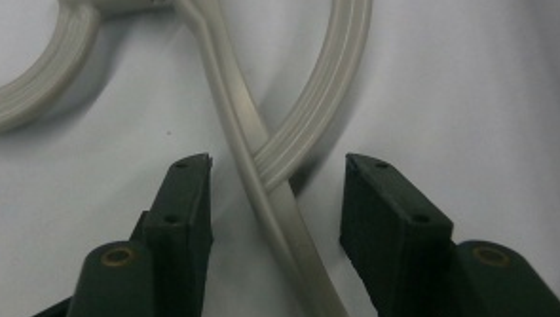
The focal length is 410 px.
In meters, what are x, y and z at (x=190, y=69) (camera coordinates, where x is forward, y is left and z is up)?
(0.117, 0.026, 0.026)

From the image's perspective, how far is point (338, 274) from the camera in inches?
4.27

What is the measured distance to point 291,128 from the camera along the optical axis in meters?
0.10

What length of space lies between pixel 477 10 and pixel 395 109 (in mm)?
41

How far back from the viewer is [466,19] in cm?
12.7

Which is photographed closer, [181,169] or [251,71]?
[181,169]

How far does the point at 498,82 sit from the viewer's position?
124mm

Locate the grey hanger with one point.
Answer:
[274,160]

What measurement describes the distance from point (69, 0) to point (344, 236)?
0.313ft

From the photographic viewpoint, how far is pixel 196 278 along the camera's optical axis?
0.229ft

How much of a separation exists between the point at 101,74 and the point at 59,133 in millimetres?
20

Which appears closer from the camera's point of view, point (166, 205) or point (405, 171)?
point (166, 205)

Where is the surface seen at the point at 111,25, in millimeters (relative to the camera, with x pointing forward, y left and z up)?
(117, 50, 39)

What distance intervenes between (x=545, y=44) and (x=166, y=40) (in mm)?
112

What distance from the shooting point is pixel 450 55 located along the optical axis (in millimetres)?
124

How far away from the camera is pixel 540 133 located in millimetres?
122

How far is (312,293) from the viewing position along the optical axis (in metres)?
0.10

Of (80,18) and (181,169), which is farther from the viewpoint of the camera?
(80,18)
